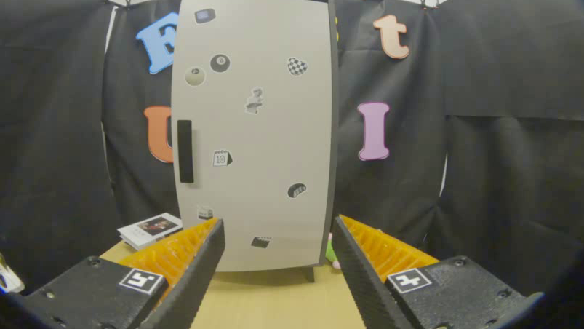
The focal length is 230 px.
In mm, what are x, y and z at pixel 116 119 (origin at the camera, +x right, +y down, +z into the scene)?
(-915, -229, 946)

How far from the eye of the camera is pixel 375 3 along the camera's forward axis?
0.92 meters

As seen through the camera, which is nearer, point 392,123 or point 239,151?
point 239,151

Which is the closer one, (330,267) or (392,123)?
(330,267)

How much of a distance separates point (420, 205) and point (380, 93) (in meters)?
0.72

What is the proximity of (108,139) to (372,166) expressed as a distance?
1400 millimetres

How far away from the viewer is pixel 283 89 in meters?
0.48

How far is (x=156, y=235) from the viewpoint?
75.2cm

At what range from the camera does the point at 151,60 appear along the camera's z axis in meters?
0.95

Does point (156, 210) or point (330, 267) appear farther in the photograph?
point (156, 210)

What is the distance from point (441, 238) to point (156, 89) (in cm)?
174.0

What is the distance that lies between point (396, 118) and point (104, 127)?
1.53 metres

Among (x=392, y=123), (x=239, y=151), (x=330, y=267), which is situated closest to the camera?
(x=239, y=151)

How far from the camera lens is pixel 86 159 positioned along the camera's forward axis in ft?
2.79

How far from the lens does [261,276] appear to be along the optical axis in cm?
75.7

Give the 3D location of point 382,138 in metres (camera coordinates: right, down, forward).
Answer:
(0.447, -0.133, 1.094)

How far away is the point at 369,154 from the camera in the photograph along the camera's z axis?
1.12 meters

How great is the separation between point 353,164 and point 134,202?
120.0 cm

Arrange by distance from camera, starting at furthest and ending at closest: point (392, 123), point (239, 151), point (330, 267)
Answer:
point (392, 123) > point (330, 267) > point (239, 151)

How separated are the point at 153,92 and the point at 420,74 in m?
1.38

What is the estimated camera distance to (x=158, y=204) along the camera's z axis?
1.09 metres

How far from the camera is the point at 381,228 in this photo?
1.21m

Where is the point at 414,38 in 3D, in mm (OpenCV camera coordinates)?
(666, -710, 928)
